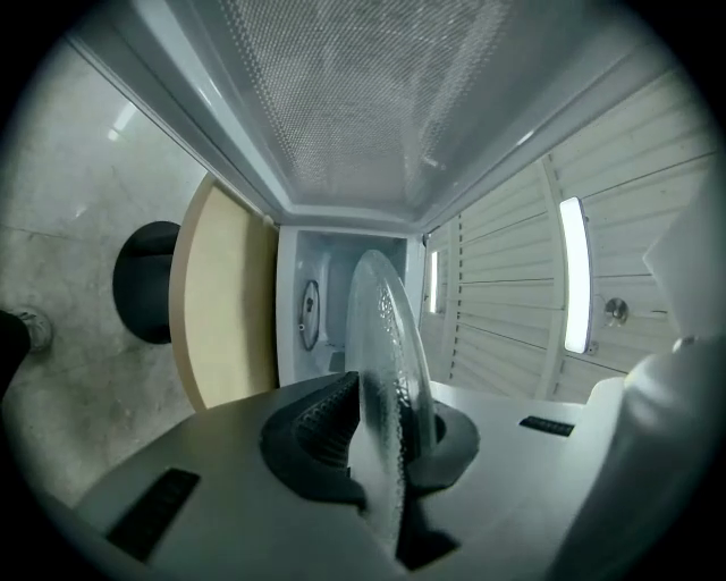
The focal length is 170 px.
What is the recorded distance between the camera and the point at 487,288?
7.786ft

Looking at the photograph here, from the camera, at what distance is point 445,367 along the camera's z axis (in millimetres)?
3305

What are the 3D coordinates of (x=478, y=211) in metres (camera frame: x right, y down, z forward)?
(2.025, -1.374, 2.534)

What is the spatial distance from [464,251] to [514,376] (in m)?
2.287

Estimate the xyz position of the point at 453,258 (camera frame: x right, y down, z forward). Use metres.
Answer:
(1.834, -0.640, 3.226)

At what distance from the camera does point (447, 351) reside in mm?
3259

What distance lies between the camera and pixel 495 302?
2188 millimetres

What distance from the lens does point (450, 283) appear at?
3.240 metres

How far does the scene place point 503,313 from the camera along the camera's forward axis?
201.4 cm

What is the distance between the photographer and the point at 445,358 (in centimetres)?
330.2

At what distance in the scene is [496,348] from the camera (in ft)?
6.769

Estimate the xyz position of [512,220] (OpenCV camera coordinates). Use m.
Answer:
(2.064, -0.955, 1.835)

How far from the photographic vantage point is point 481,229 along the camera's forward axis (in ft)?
8.131

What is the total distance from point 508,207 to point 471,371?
268.5 centimetres
